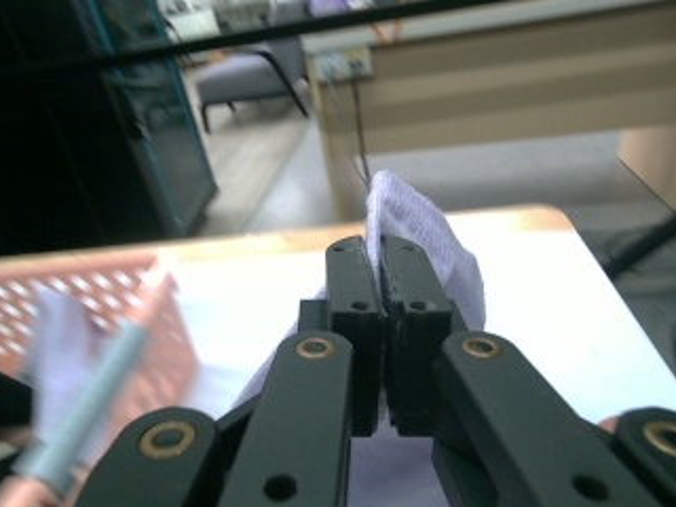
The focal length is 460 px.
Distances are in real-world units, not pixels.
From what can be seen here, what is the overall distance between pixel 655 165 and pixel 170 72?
175.8 cm

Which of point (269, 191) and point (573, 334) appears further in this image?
point (269, 191)

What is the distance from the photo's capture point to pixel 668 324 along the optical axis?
1088 mm

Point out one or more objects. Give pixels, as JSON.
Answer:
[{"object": "lavender fabric sock", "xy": [423, 239]}]

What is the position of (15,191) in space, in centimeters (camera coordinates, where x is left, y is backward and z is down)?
(91.6, -128.7, -17.8)

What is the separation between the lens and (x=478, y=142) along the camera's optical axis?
1390mm

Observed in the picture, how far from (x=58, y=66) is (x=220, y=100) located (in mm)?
1692

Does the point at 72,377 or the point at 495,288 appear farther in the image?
the point at 495,288

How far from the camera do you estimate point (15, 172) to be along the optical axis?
1.26m

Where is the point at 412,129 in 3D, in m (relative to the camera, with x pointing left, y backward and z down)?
(-0.225, -1.381, -0.372)

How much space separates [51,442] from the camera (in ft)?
0.53

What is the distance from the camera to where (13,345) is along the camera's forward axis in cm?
31.5

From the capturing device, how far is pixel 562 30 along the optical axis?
1.20m

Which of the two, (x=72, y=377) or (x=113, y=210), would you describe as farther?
(x=113, y=210)

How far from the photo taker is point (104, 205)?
141.3cm

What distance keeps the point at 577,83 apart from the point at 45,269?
1389mm

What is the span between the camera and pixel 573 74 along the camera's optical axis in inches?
49.62

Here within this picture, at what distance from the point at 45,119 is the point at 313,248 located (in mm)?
1163
